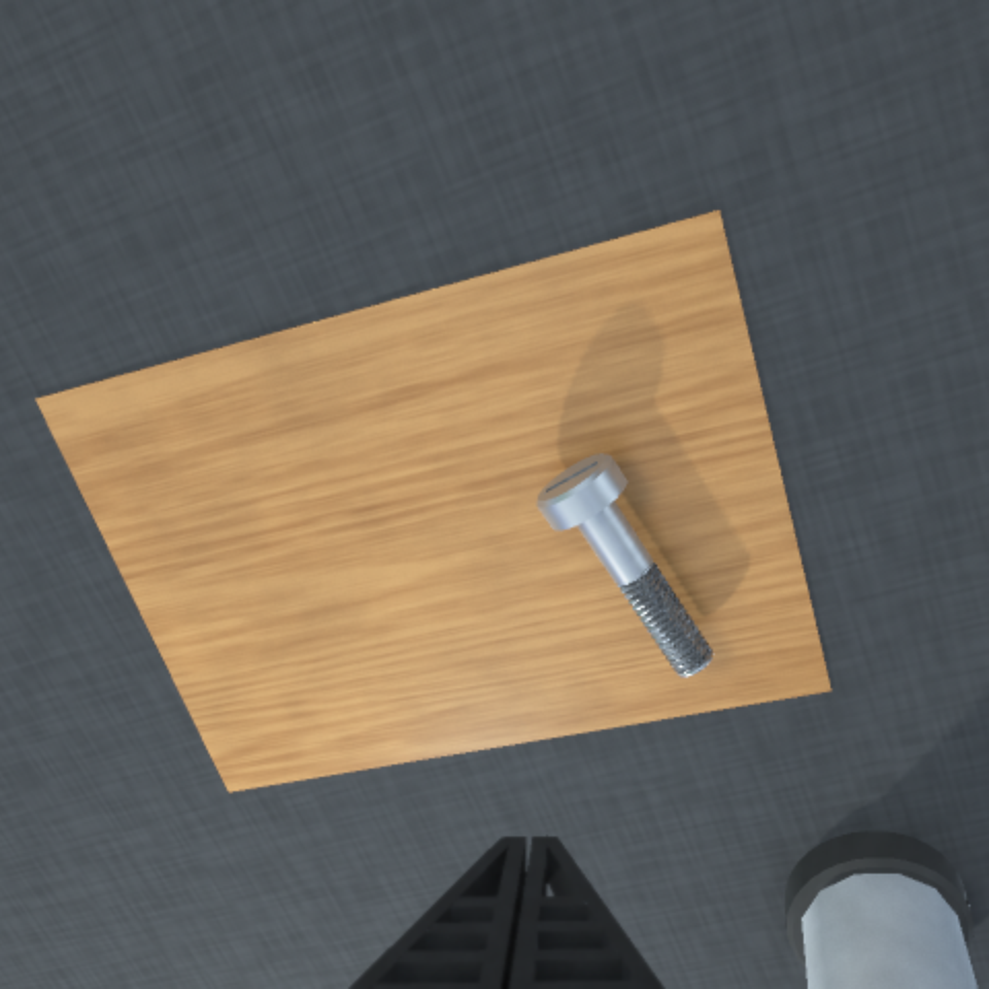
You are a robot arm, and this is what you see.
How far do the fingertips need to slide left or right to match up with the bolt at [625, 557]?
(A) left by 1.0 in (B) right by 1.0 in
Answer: B
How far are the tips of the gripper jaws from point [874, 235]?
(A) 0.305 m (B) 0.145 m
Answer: A
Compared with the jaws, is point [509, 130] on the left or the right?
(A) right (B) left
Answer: B
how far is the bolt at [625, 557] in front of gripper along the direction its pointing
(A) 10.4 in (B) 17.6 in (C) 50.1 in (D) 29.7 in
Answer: A
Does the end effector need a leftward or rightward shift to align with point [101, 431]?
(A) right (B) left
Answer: B
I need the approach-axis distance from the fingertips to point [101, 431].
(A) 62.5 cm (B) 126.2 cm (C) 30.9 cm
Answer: C
